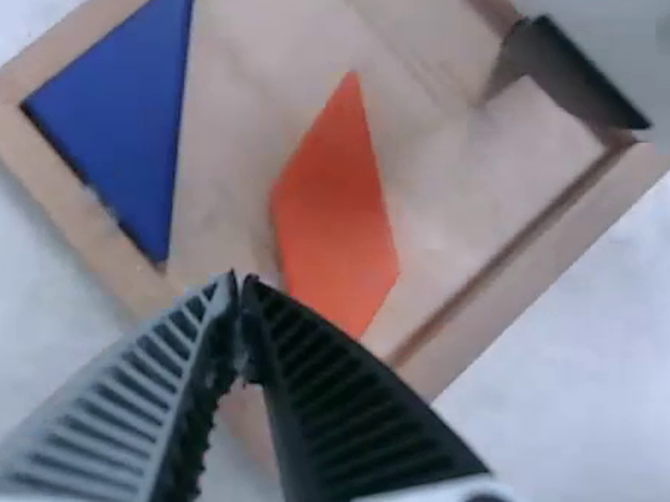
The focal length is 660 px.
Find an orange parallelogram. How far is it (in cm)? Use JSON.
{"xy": [336, 214], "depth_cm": 15.6}
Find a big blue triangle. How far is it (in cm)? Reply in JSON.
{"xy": [124, 112], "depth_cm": 15.6}
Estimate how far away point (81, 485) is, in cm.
8.0
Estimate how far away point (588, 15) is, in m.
0.09
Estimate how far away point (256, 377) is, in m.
0.11
